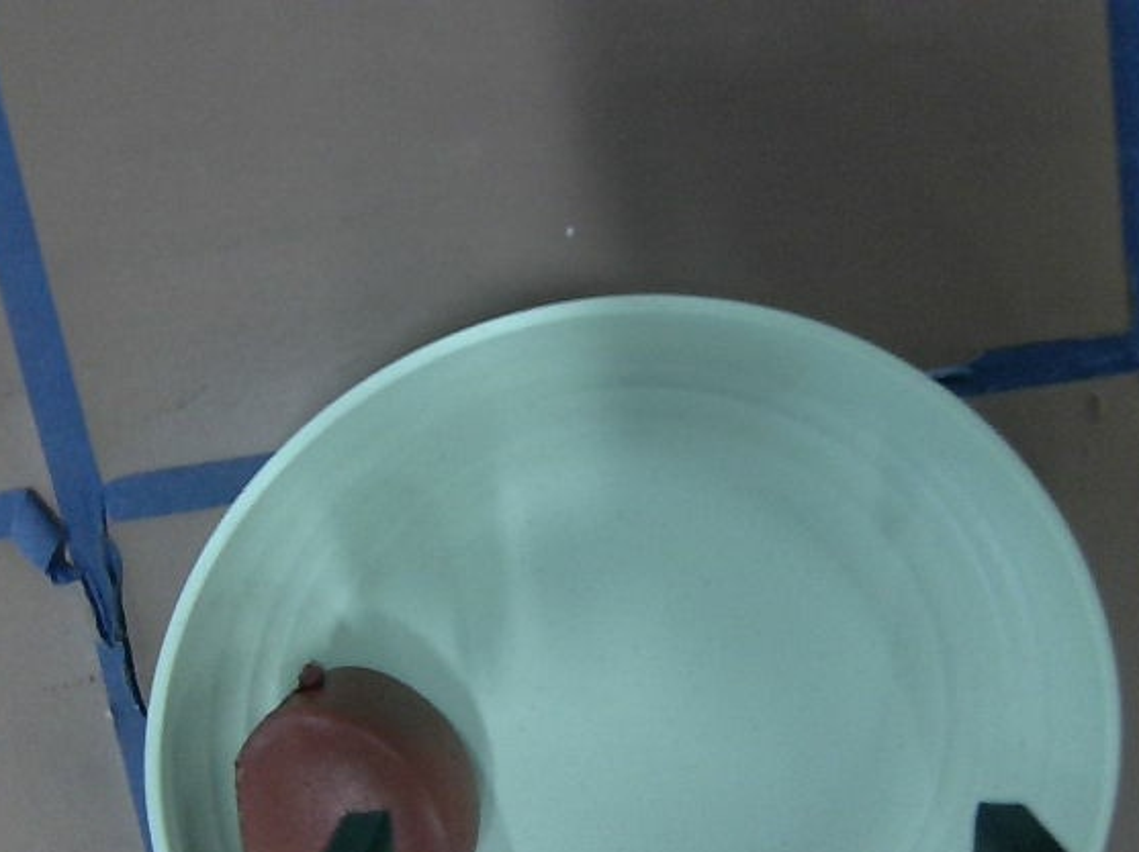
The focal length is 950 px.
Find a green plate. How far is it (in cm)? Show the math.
Position in the image: (745, 611)
Opposite edges: (166, 638), (1107, 638)
Size in the image = 1107 - 166 = 941 px
True size ≈ 18.9 cm
Distance = focal length * true size / size in the image = 950 * 18.9 / 941 = 19.1 cm
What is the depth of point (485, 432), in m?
0.192
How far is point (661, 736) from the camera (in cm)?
21.2
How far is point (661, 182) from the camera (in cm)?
19.7
